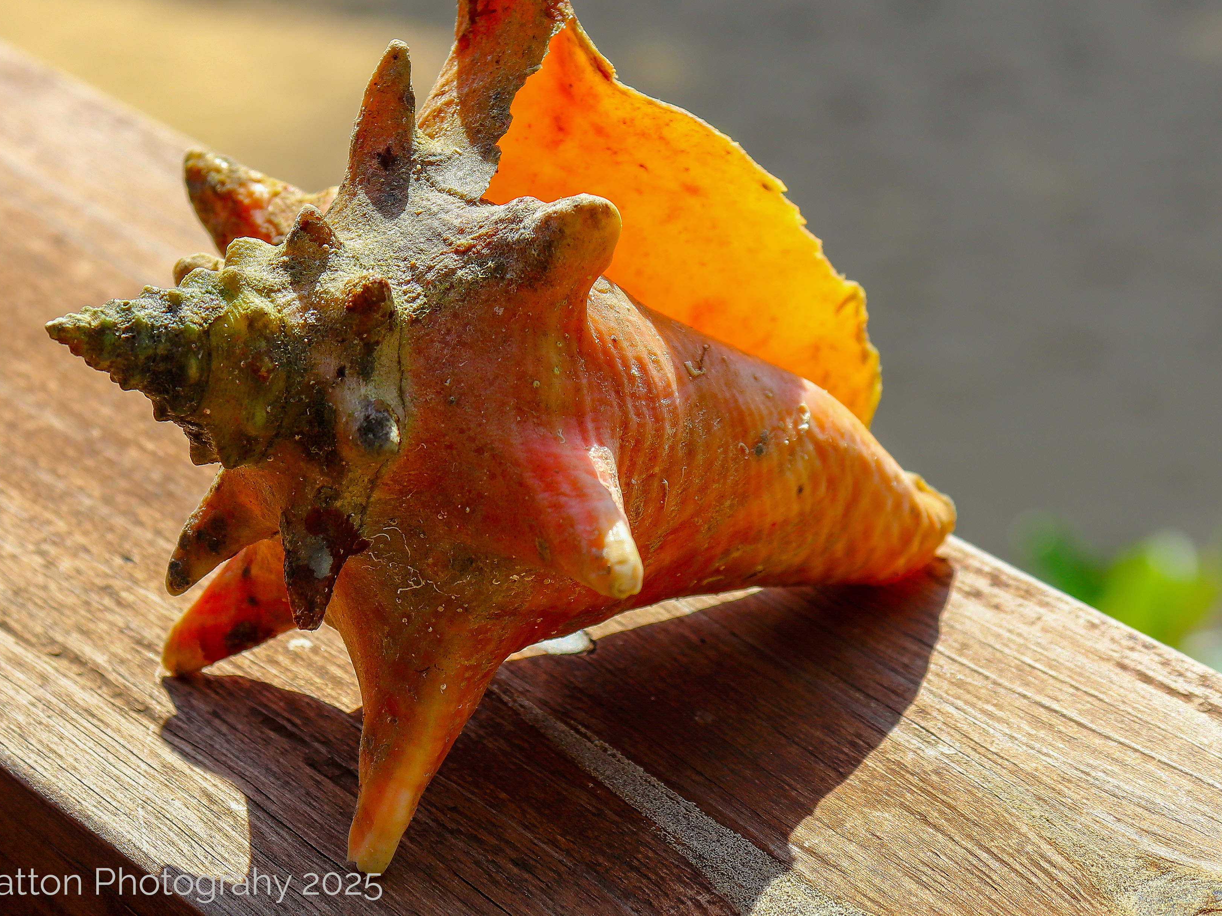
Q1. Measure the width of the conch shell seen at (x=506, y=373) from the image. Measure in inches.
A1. ~6.3 in

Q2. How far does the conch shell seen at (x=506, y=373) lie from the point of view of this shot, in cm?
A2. ~47.1 cm

